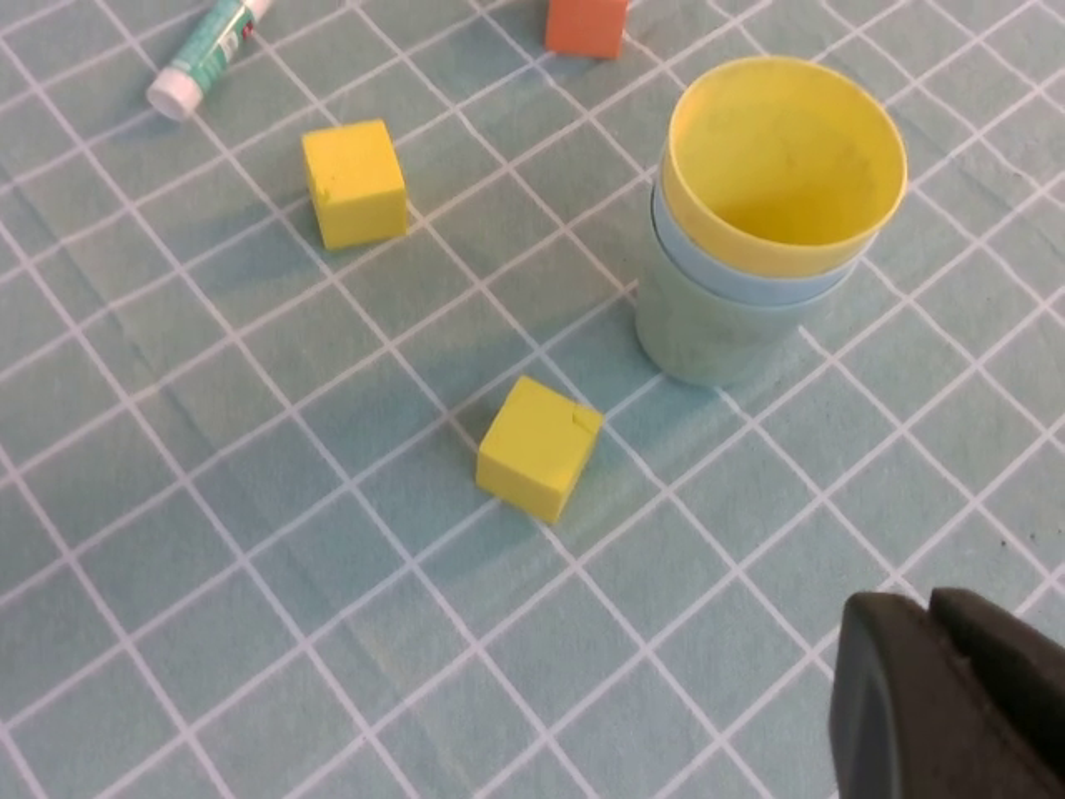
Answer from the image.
how wide is the yellow cup at (782, 162), more than 3 centimetres?
Answer: Yes.
Distance of the yellow cup at (782, 162) from the lens? A rough figure will do. Spell it out.
Answer: Thirty-seven centimetres.
